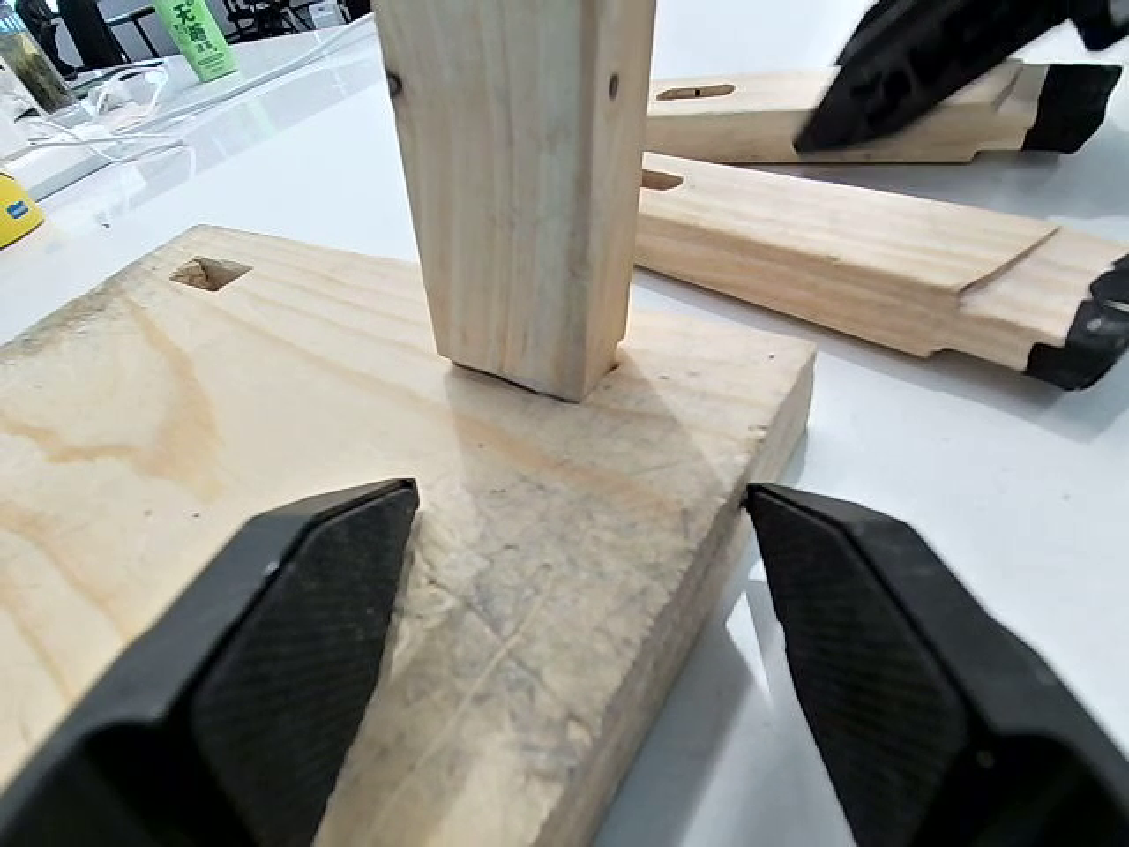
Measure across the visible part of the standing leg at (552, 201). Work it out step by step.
True size ~ 4.5 cm
Opposite edges: (410, 201), (637, 201)
Size in the image = 637 - 410 = 227 px
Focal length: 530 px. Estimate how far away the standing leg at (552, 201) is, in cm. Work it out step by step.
Distance = focal length * true size / size in the image = 530 * 4.5 / 227 = 10.5 cm
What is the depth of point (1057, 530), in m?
0.102
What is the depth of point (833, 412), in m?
0.133
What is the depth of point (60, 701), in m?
0.090
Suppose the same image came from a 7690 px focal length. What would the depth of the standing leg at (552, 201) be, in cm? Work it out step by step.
Distance = focal length * true size / size in the image = 7690 * 4.5 / 227 = 152.4 cm
